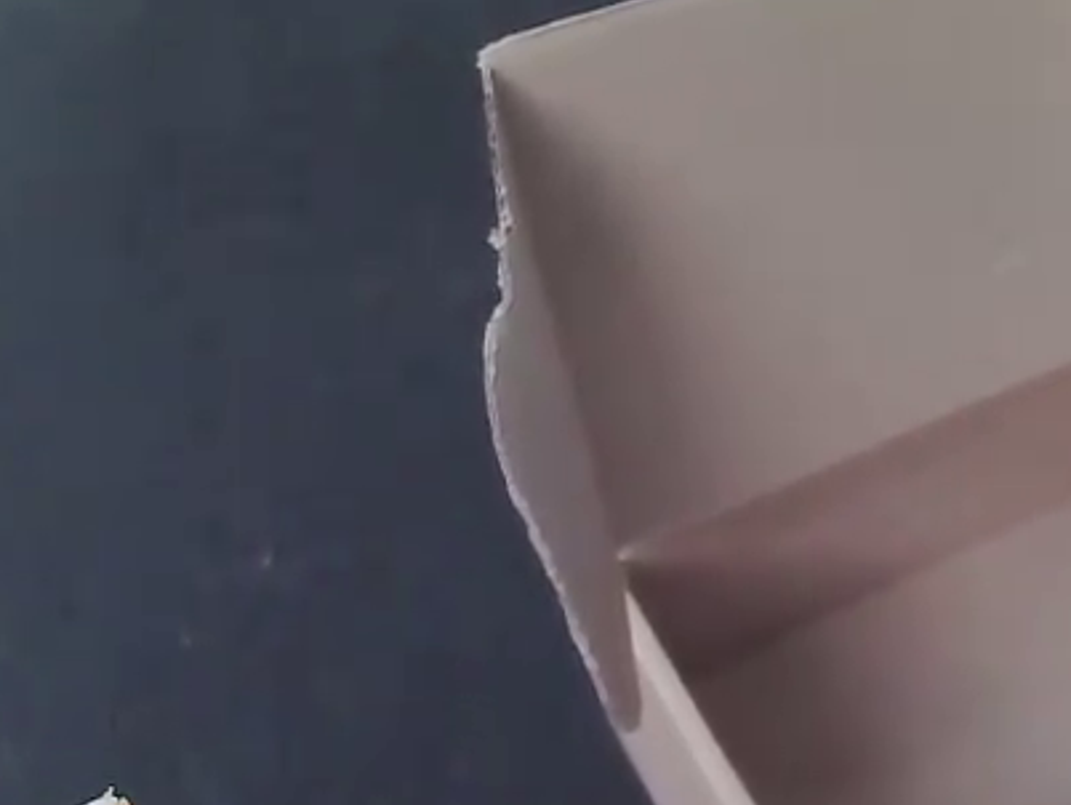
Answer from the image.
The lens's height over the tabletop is 394 mm.
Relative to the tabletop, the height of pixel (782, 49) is 184 mm.
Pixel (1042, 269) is 118 mm above the tabletop.
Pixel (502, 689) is 0 mm above the tabletop.
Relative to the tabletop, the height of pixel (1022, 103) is 159 mm.
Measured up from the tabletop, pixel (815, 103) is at 171 mm.
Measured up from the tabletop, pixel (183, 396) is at 0 mm.
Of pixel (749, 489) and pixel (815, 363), pixel (749, 489) is lower.
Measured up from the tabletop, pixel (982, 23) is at 179 mm.
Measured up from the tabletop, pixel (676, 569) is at 72 mm.
